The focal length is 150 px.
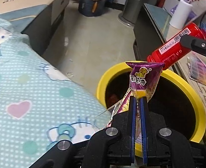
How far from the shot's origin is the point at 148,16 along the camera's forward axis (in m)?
0.983

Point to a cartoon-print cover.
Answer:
(2,89)

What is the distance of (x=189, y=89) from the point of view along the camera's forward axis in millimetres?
374

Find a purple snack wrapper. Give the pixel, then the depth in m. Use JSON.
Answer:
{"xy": [142, 79], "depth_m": 0.122}

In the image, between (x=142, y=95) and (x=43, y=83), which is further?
(x=43, y=83)

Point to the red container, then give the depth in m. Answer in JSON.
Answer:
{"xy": [173, 49], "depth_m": 0.205}

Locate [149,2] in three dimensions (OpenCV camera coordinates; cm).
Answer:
(51.8, -95.9, 156.4)

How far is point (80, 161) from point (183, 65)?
0.645 meters

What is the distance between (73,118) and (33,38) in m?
0.696

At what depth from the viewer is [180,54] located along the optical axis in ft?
0.666

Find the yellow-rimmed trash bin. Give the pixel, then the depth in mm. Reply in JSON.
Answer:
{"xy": [197, 99], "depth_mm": 350}

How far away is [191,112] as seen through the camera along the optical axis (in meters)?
0.355

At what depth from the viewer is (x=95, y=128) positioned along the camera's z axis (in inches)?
7.91

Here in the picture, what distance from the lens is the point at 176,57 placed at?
20.9 cm

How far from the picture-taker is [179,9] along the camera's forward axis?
81.5cm

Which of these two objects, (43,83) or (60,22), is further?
(60,22)

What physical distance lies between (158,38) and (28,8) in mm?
753

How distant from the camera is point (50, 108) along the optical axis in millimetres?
203

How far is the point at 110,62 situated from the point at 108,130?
3.716 ft

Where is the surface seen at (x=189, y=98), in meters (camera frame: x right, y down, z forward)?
(0.231, 0.044, 0.367)

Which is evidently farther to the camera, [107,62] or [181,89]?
[107,62]
